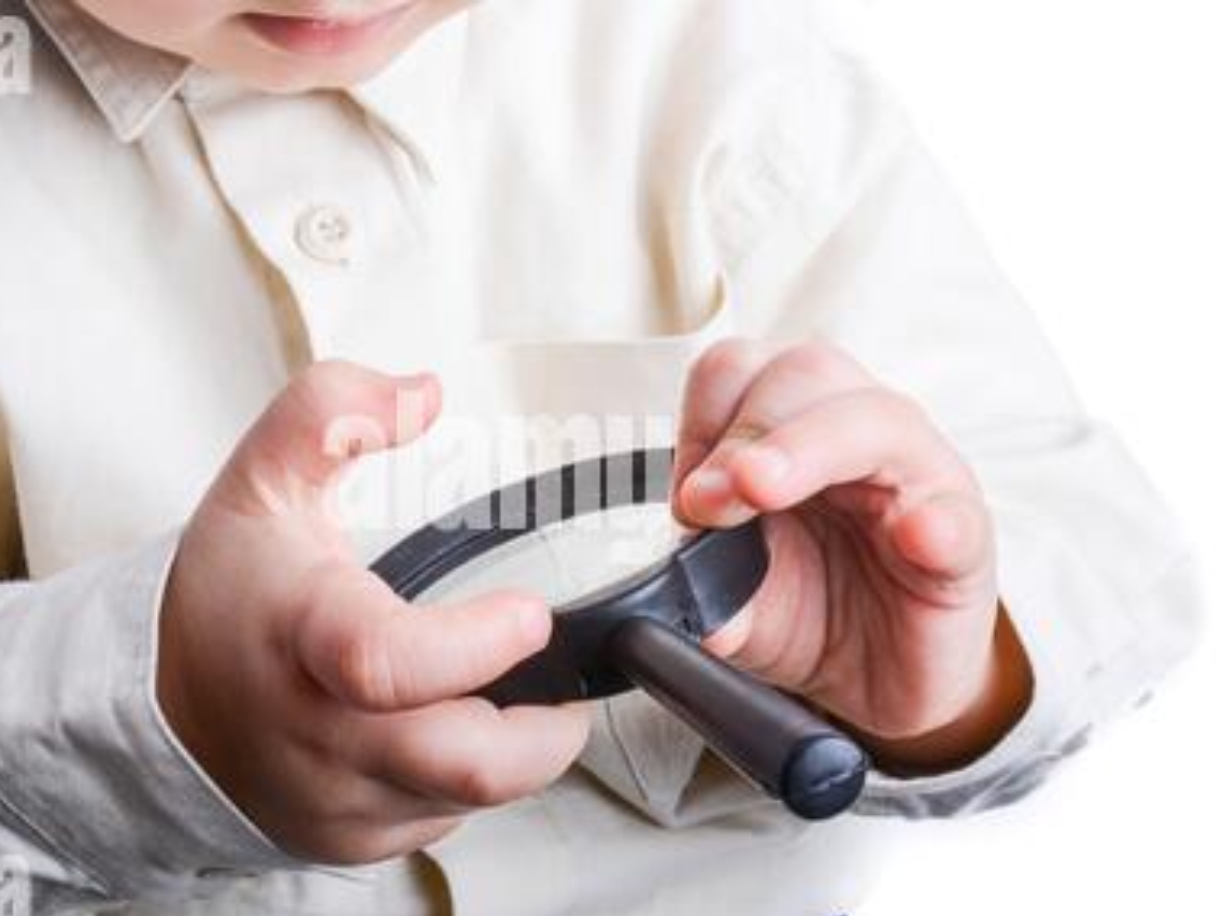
Input: Please, the length of the magnifying glass black rim in millimeters? A rough figure will do. Number only.
Output: 86
Input: What's the depth of the shirt cuff at pixel (98, 733) in this frame in millimeters? A rough figure will do. Number only.
Output: 762
